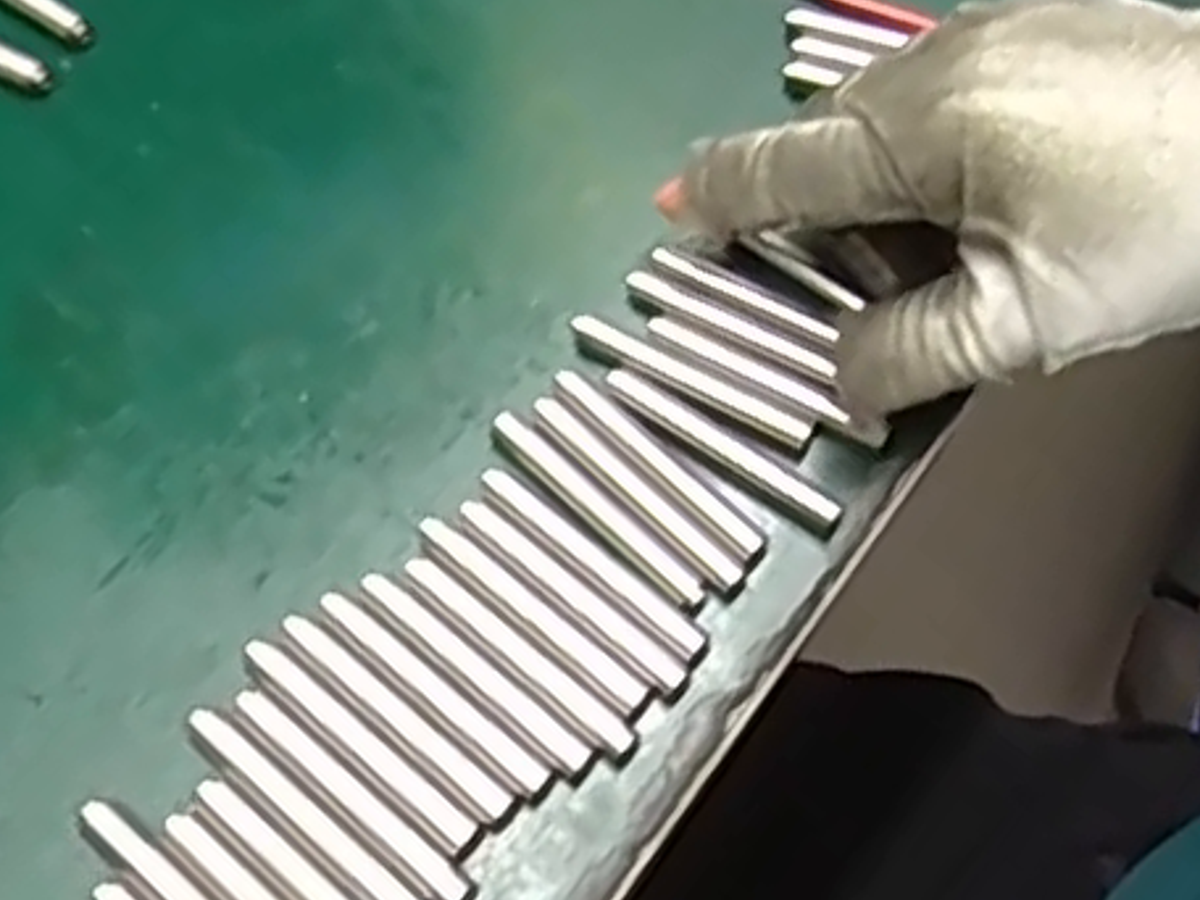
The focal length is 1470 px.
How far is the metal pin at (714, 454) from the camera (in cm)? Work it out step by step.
Edges: (606, 377), (838, 523)
True size ≈ 5.9 cm
Apparent size = √((838 - 606)² + (523 - 377)²) = 274 px
Distance from the camera = focal length · true size / apparent size = 1470 · 5.9 / 274 = 31.7 cm
